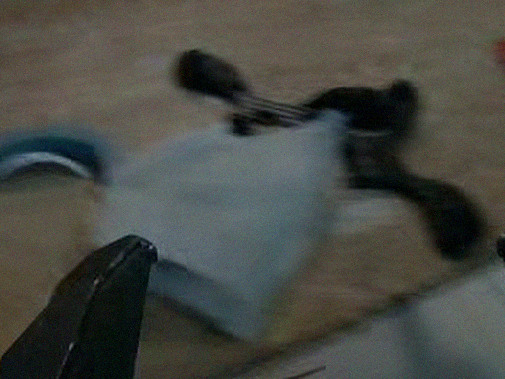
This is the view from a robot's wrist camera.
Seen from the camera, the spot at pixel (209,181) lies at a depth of 221 mm.
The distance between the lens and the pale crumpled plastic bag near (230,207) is 213 mm.
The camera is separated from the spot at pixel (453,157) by 257 mm.
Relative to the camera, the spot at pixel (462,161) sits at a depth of 255 mm.
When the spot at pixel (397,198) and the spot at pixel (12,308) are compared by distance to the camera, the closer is the spot at pixel (12,308).
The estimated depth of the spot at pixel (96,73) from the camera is 300 mm.
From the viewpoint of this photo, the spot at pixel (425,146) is 262 mm away.
